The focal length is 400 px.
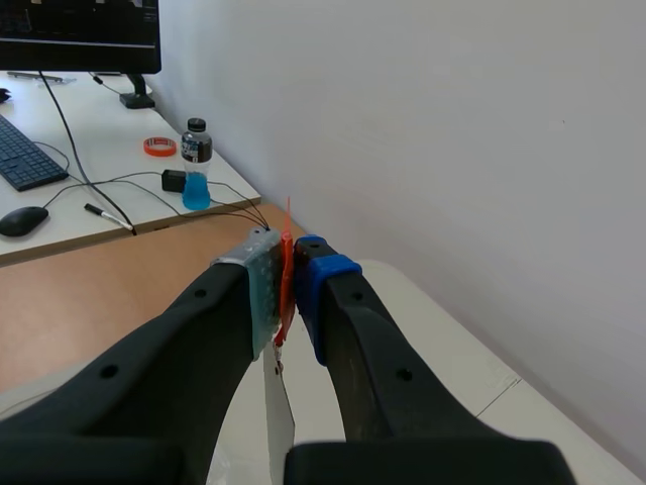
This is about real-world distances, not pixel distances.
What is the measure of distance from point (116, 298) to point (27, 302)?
0.477 feet

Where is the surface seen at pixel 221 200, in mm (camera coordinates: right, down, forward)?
(-287, -107, 1061)

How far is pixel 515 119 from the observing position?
549mm

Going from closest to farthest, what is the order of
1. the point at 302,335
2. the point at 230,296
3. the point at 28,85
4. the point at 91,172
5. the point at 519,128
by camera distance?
the point at 230,296 < the point at 302,335 < the point at 519,128 < the point at 91,172 < the point at 28,85

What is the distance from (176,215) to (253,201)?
0.720ft

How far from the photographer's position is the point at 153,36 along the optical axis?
3.873ft

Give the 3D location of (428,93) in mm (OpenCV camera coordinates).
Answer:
(163, -241, 644)

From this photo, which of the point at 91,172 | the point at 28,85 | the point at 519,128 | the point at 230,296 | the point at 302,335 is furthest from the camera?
the point at 28,85

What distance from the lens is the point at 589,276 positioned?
52.6 centimetres

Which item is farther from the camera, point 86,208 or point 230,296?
point 86,208

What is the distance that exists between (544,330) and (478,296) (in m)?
0.113

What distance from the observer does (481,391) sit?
47.8 cm

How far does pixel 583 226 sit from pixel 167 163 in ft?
3.460

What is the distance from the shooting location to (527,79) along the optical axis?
52.4 cm

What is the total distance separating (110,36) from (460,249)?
112.5cm

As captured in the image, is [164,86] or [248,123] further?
[164,86]

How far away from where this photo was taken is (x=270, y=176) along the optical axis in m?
1.093

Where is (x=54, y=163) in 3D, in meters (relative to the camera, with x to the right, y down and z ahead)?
(-0.713, -0.201, 1.012)

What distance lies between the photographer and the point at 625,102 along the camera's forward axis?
0.450m

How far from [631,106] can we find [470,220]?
260 millimetres

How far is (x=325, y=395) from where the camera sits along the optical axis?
432mm

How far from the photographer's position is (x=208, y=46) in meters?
1.171
